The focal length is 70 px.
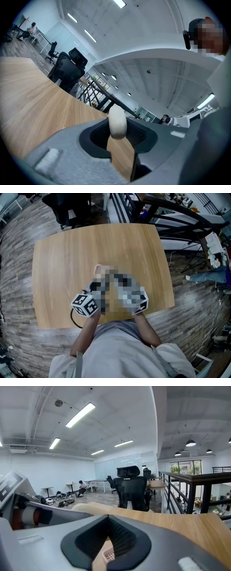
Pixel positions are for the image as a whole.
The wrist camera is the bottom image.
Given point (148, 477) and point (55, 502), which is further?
point (55, 502)

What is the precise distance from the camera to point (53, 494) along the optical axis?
380.5 cm

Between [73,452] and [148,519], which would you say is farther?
[73,452]

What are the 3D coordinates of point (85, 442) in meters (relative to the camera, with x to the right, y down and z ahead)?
(-2.141, -2.612, 4.759)

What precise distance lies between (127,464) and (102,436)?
2582 mm

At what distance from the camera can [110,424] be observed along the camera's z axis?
3.34m

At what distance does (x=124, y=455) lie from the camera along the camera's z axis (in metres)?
5.33

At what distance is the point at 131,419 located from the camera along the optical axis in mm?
3057

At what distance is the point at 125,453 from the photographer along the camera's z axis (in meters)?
5.29

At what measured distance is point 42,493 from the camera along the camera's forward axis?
3213 millimetres

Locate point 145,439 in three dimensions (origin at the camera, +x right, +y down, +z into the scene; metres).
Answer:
(2.114, -2.700, 4.736)

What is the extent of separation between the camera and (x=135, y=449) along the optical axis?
4.94 metres

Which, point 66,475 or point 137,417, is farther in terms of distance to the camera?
point 66,475

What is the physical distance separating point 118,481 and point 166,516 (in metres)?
0.79

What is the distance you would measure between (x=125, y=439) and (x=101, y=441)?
177.9 centimetres

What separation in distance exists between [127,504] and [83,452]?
222.84 inches

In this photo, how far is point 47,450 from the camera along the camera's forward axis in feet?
10.46
